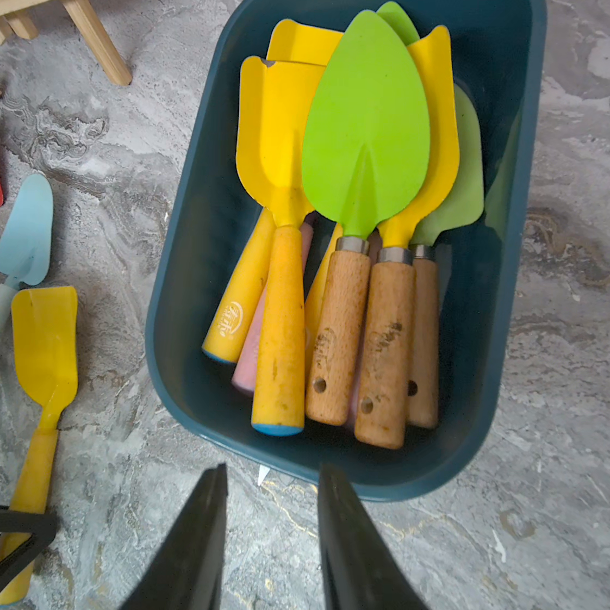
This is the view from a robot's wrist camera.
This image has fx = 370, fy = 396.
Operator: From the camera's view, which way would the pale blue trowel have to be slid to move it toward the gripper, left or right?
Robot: Right.
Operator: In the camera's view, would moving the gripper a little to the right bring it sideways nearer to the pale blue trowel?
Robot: No.
